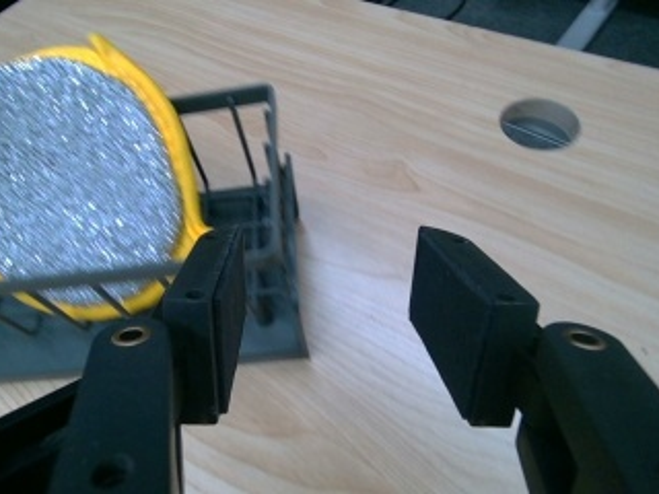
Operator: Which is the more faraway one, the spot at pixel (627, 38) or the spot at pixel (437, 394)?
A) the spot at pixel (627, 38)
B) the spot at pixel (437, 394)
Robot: A
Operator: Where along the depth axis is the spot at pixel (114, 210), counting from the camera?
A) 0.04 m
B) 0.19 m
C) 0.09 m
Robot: B
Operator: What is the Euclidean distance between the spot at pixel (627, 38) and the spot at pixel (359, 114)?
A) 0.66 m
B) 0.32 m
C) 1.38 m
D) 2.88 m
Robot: C
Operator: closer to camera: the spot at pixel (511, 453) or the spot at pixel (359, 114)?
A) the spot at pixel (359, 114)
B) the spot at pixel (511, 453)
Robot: B
